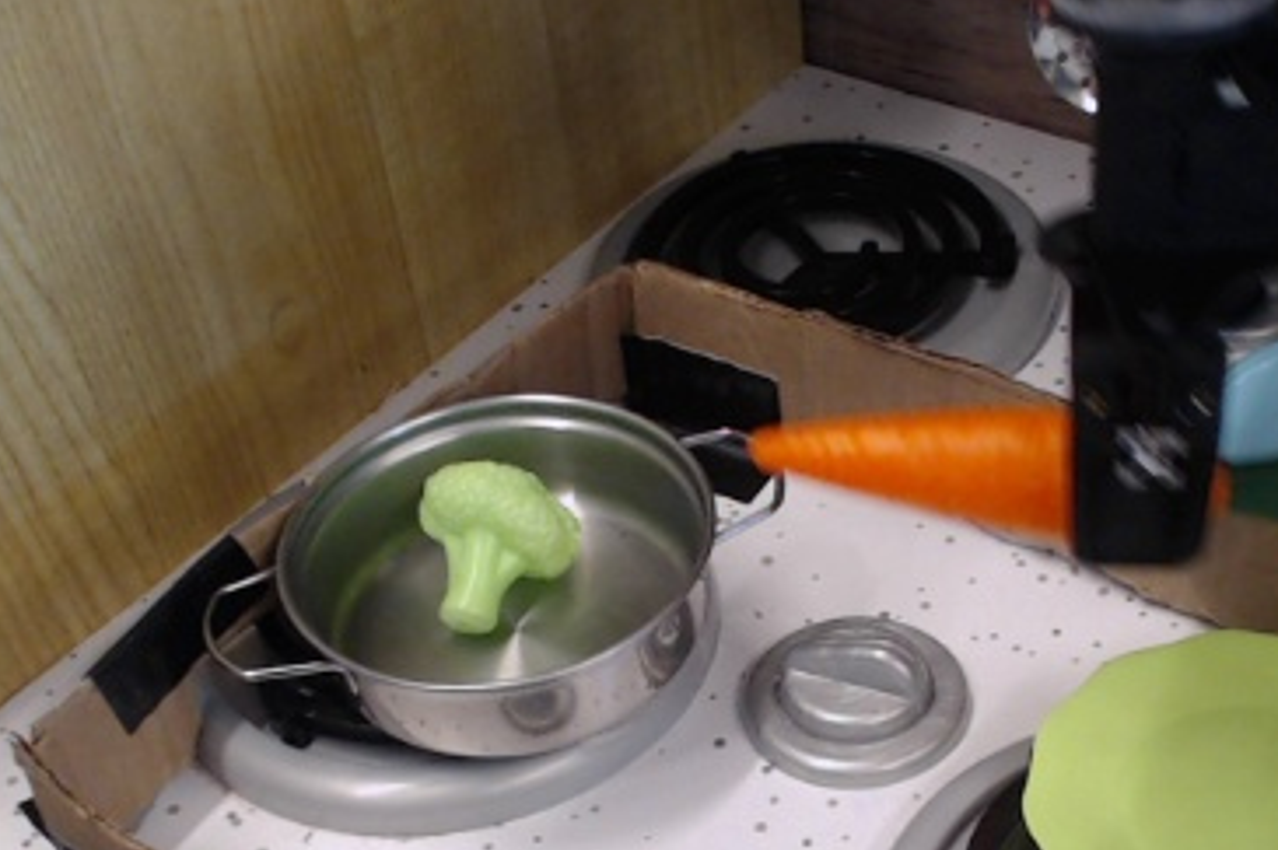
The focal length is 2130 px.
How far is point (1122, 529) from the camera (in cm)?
42.0
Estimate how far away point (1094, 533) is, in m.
0.415
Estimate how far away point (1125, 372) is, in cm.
38.7
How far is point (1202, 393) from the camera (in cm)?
38.9
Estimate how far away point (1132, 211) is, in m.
0.386
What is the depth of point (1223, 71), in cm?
36.9
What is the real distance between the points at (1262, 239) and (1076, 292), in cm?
5.3
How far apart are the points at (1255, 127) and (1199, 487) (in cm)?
7.0
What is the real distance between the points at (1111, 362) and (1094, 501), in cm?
3.0
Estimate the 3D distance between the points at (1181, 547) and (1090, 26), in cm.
10.5
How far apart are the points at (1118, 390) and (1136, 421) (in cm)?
1.2
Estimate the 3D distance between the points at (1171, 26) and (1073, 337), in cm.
8.9
